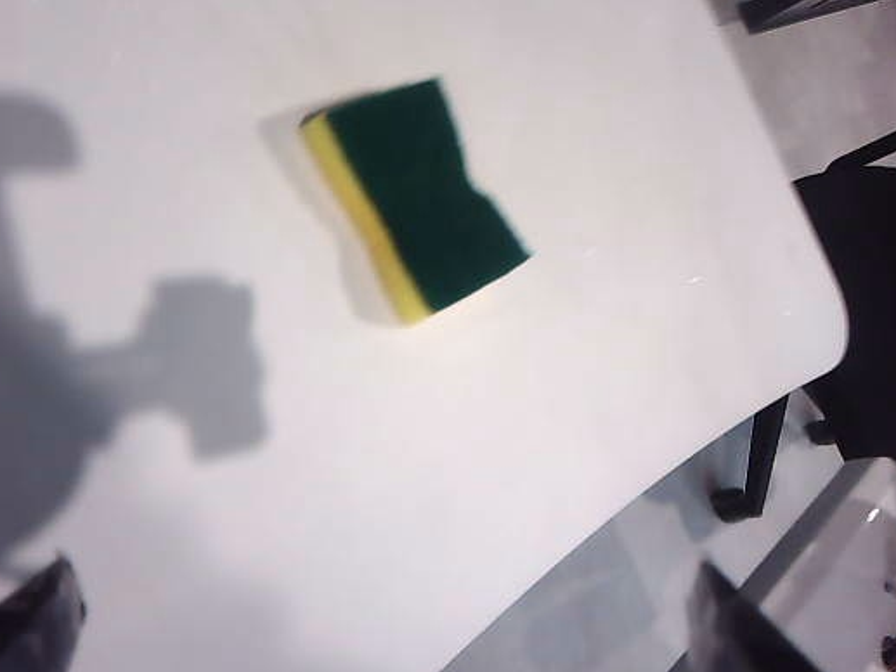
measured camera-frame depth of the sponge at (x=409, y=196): 363 mm
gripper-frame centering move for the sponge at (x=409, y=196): left by 16 mm and down by 65 mm
